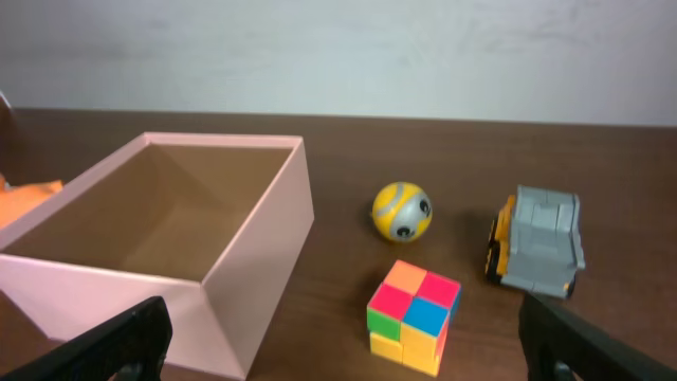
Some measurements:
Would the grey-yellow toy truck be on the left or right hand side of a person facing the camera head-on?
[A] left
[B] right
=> A
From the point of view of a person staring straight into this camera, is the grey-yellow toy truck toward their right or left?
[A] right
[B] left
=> B
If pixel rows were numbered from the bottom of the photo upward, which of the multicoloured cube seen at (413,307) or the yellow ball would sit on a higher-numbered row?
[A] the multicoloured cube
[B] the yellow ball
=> B
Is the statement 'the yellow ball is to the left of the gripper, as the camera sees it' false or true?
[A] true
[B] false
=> B
